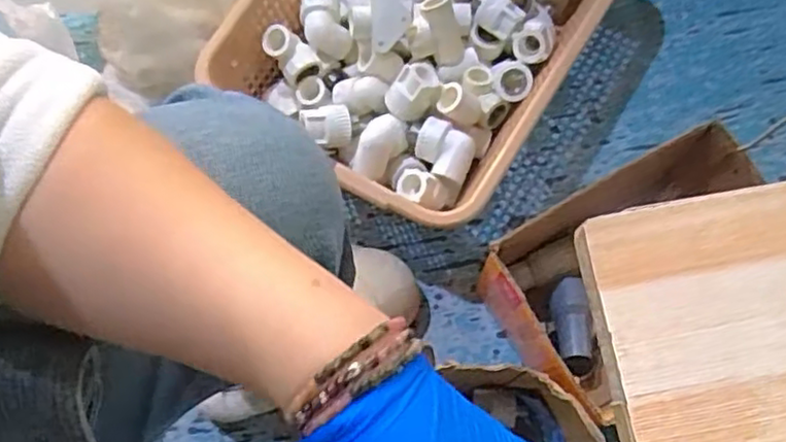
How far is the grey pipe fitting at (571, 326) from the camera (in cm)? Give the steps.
Endpoints: (564, 277), (582, 377)
Actual size ≈ 10.4 cm
Size in the image = sqrt((582 - 564)^2 + (377 - 277)^2) = 102 px
Focal length ≈ 690 px
Distance = focal length * actual size / size in the image = 690 * 10.4 / 102 = 70.4 cm
